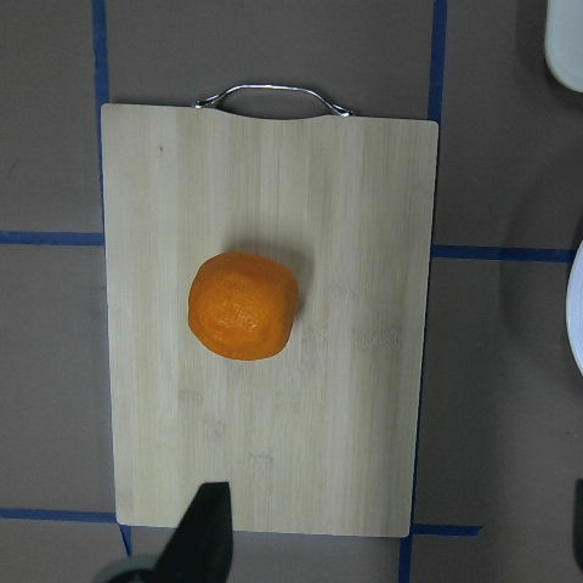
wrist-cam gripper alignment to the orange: left by 8 centimetres and up by 4 centimetres
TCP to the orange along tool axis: 21 centimetres
